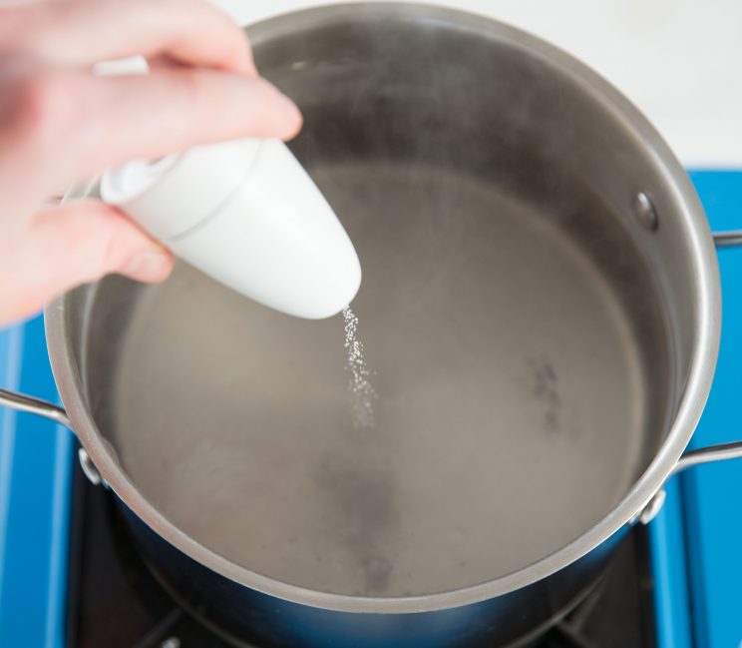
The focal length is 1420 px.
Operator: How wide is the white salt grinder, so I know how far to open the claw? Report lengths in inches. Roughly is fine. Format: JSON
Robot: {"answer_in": 2}
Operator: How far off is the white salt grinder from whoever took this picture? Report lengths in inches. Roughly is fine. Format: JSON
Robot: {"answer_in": 18}
